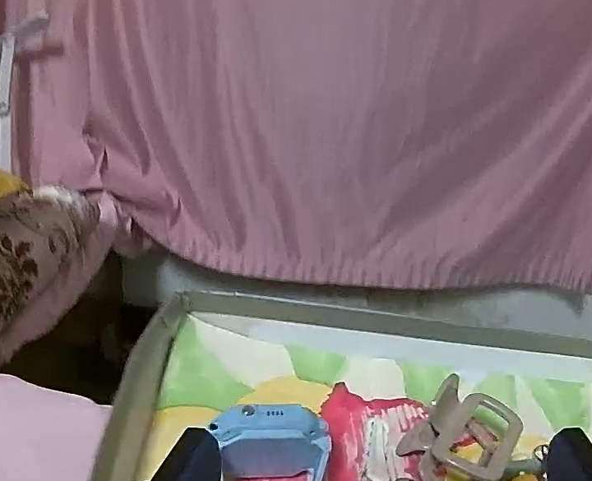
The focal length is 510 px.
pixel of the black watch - not found
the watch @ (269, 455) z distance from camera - 205 mm
